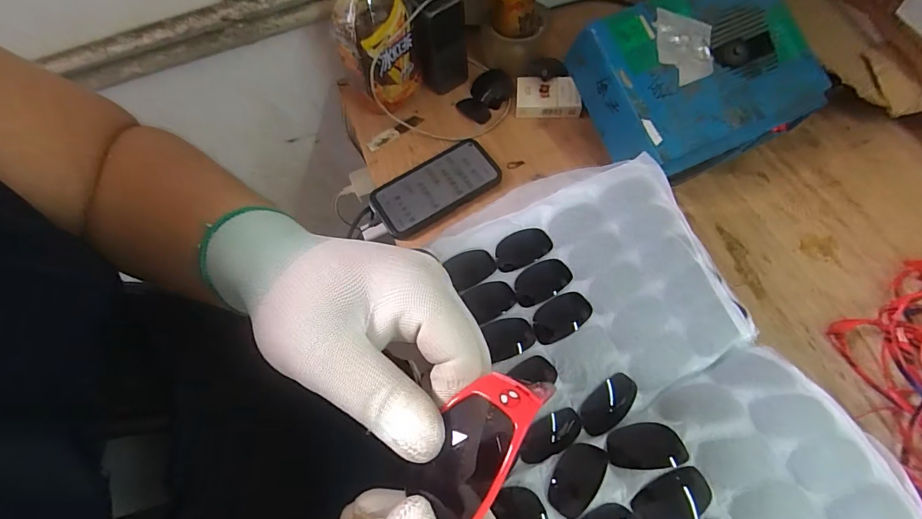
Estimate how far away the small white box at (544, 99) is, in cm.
60.1
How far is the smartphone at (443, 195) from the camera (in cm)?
55.7
